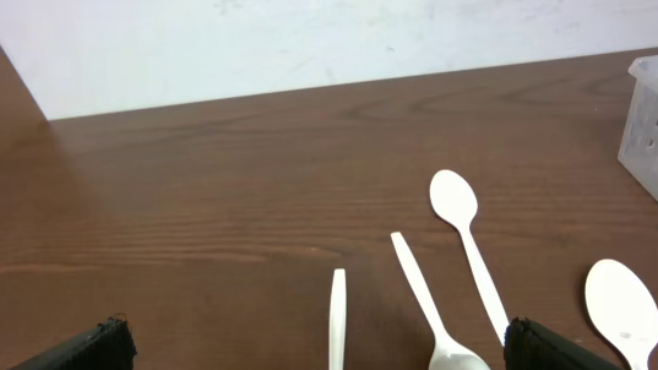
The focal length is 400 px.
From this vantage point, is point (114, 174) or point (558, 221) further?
point (114, 174)

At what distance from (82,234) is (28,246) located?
2.24 inches

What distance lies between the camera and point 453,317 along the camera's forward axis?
267 millimetres

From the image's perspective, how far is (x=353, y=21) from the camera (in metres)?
0.532

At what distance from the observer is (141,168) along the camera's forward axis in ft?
1.585

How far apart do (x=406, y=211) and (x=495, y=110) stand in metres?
0.206

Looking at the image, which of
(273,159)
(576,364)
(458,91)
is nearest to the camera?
(576,364)

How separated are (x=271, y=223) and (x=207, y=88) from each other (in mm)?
318

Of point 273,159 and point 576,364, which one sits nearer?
point 576,364

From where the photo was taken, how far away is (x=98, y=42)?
21.90 inches

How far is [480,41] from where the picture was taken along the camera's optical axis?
0.546 metres

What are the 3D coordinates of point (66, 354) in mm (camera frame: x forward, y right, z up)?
(70, -49, -32)

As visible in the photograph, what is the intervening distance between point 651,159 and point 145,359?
0.417m

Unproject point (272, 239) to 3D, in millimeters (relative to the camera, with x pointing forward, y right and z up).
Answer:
(351, -50, -49)

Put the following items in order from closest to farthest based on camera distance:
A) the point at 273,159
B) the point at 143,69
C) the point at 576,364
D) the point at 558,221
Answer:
the point at 576,364 < the point at 558,221 < the point at 273,159 < the point at 143,69

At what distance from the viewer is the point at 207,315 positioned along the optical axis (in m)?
0.293

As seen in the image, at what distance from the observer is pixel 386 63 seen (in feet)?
1.860

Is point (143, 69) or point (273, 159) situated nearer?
point (273, 159)

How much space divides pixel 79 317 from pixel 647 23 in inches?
28.34

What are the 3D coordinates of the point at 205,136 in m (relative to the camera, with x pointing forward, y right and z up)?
(0.525, -0.165, 0.064)

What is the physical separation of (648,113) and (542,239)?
128 millimetres

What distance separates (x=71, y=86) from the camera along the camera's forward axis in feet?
1.963

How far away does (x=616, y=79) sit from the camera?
0.500 meters
